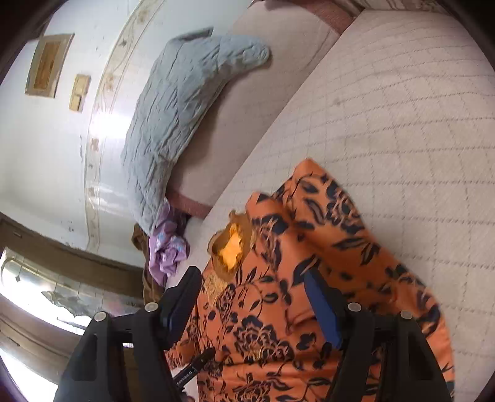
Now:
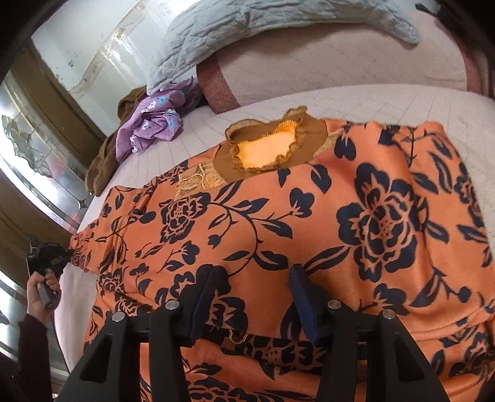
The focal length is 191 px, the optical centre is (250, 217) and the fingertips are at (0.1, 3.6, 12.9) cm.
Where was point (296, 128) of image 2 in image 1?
[237, 228]
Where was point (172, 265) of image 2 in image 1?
[228, 329]
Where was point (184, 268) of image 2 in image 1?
[234, 327]
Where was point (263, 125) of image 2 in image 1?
[223, 232]
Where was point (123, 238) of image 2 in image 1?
[207, 336]
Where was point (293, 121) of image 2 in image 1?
[234, 223]
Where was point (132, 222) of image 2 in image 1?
[205, 324]
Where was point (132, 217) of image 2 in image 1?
[204, 321]
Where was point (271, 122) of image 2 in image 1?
[226, 228]
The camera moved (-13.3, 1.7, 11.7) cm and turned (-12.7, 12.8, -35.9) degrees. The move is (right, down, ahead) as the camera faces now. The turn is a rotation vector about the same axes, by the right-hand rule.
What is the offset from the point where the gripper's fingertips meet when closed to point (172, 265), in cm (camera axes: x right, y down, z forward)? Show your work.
Same point in image 1: (228, 329)
Lens distortion: too large to triangulate
Depth by eye ≈ 16.4 cm
Right of the camera ≈ -7.3 cm
Down from the camera ≈ 4.5 cm
From the fingertips = (right, down, depth) − fingertips = (-7.3, 4.5, 16.4) − (0.1, 3.6, 12.9) = (-7.4, 0.9, 3.5) cm
If I closed now, would that point be between the fingertips? no
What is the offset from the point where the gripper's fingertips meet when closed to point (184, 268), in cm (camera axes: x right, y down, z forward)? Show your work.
Same point in image 1: (234, 327)
Lens distortion: too large to triangulate
Depth by eye ≈ 15.7 cm
Right of the camera ≈ -5.9 cm
Down from the camera ≈ 4.5 cm
From the fingertips = (right, down, depth) − fingertips = (-5.9, 4.5, 15.7) − (0.1, 3.6, 12.9) = (-6.0, 0.9, 2.8) cm
If I closed now, would that point be between the fingertips? no
